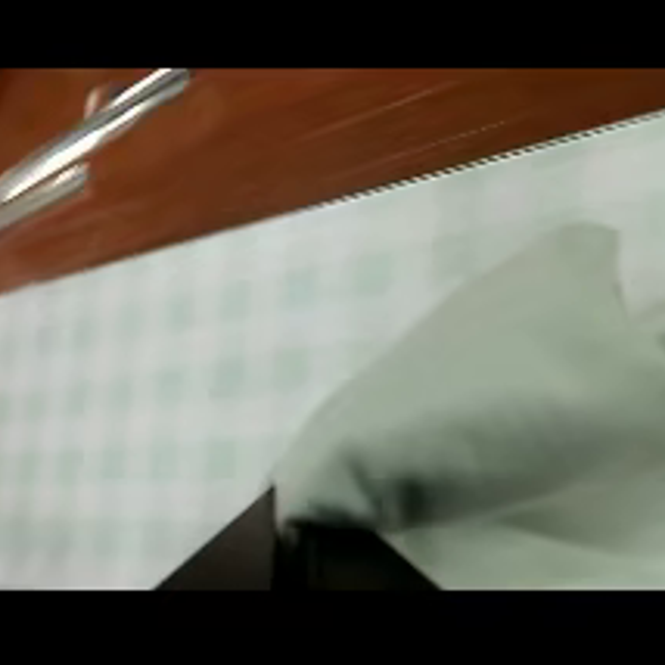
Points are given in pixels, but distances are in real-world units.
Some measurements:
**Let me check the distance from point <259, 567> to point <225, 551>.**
1.0 cm

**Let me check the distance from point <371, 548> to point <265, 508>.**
3.3 cm

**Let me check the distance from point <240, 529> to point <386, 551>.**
3.3 cm

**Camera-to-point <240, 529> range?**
15.6 cm

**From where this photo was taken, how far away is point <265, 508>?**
17.2 cm

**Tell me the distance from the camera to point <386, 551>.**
14.8 cm

